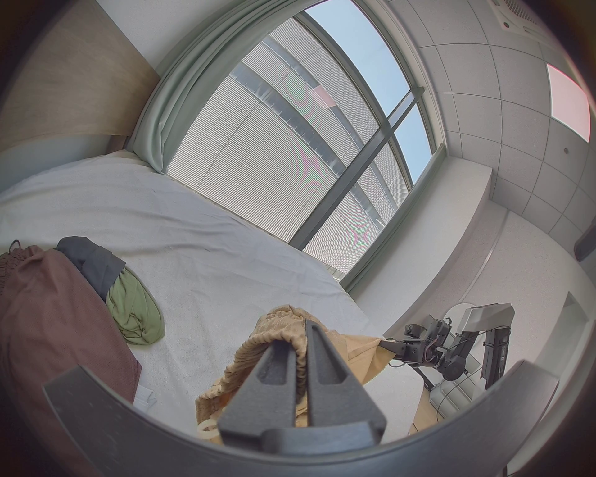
Input: What's the camera's distance to pixel (426, 207)? Answer in a sentence.
Output: Pixel (426, 207) sits about 1841 mm away.
Input: What is the depth value of pixel (308, 95)? Tell me briefly.
Output: Close to 1012 mm.
Input: Quick sanity check: pixel (367, 321) more than 460 mm out from the camera?
Output: yes
Input: Tell me the distance between pixel (155, 286) and pixel (426, 207). Tell me briefly.
Output: Just about 2679 mm.
